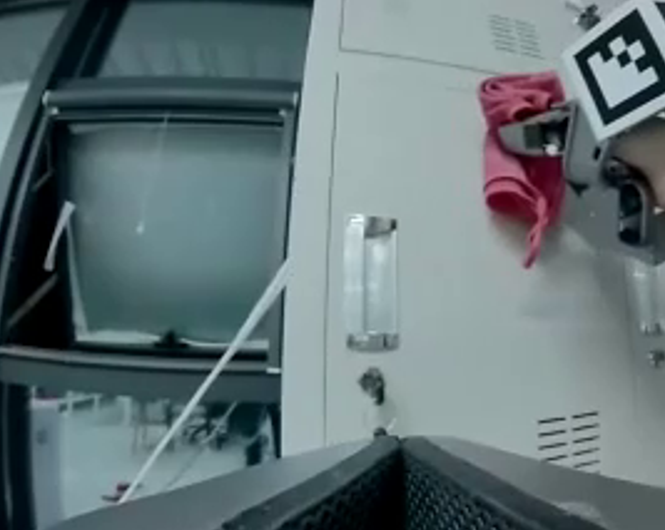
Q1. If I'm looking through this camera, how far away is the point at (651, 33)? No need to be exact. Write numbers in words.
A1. fourteen centimetres

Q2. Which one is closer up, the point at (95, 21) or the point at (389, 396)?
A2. the point at (389, 396)

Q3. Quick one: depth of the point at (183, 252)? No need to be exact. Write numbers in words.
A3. one hundred nineteen centimetres

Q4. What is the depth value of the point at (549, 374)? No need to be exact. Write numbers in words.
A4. twenty-eight centimetres

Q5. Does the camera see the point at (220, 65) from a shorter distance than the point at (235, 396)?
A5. no

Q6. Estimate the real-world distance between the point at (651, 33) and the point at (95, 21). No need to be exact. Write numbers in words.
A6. one hundred seventy-four centimetres

